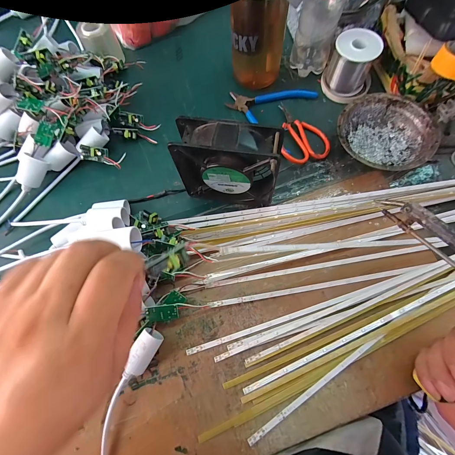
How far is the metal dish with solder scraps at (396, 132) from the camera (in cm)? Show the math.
Endpoints: (336, 131), (443, 131)
Real span ≈ 15.3 cm
Span in pixels = 443 - 336 = 107 px
Focal length ≈ 250 px
Depth = focal length · real span / span in pixels = 250 · 15.3 / 107 = 35.7 cm
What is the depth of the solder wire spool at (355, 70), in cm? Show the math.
Endpoints: (365, 28), (337, 103)
Real span ≈ 12.5 cm
Span in pixels = √((365 - 337)² + (103 - 28)²) = 80 px
Depth = focal length · real span / span in pixels = 250 · 12.5 / 80 = 39.1 cm
